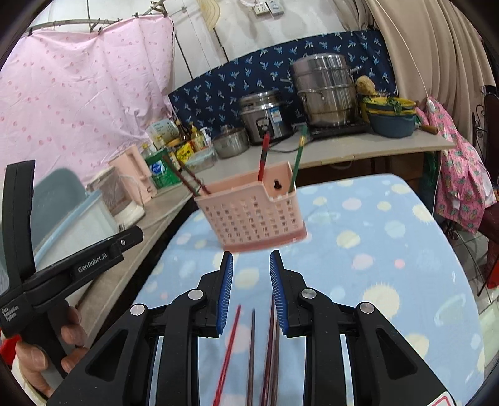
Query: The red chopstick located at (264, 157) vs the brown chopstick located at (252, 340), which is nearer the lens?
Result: the brown chopstick
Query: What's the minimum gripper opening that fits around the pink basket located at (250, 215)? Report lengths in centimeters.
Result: 17.7 cm
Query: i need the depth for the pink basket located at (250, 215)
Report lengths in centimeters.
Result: 35.5 cm
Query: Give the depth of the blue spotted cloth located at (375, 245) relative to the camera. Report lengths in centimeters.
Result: 28.8 cm
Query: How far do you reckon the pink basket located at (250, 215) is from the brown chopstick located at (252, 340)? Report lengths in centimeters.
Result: 21.7 cm
